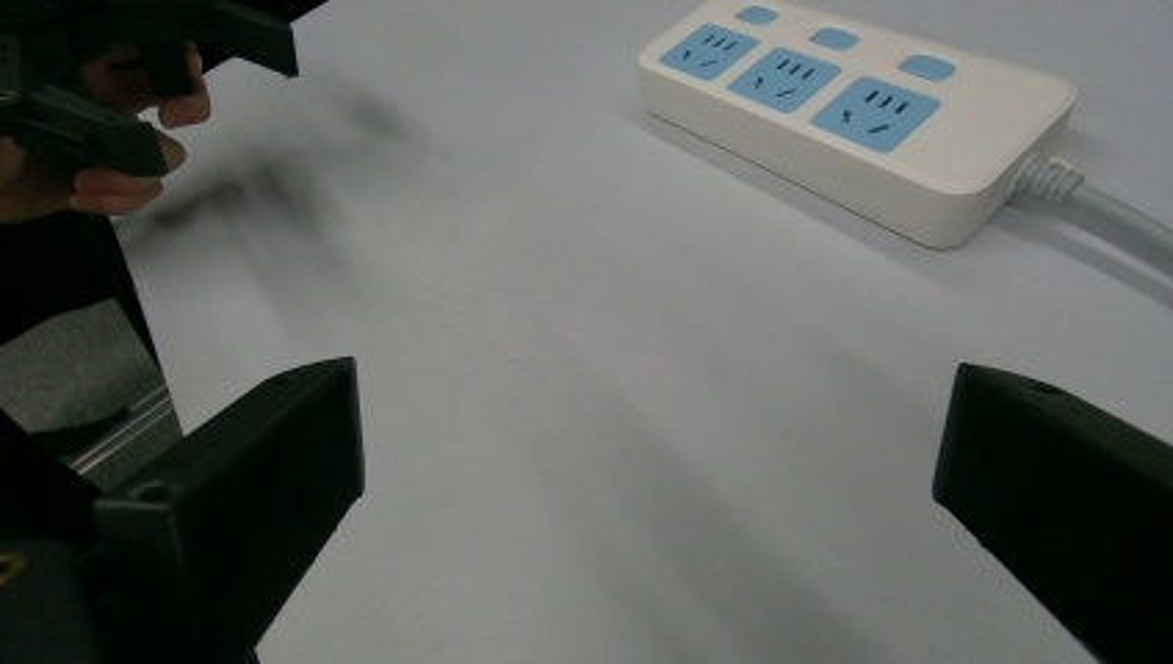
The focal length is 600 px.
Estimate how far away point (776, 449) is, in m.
0.194
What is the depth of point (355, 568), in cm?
21.1
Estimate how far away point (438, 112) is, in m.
0.354
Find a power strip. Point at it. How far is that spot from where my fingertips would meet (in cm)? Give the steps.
Where the fingertips would meet: at (632, 378), depth ~ 11.2 cm
Power strip: at (889, 117), depth ~ 21.7 cm
Forward = object depth - fingertip depth = 21.7 - 11.2 = 10.5 cm
Right of the fingertips ~ 10.2 cm
Down from the fingertips ~ -8.7 cm
Total distance = sqrt(forward**2 + right**2 + down**2) = sqrt(10.5**2 + 10.2**2 + (-8.7)**2) = 17.0 cm
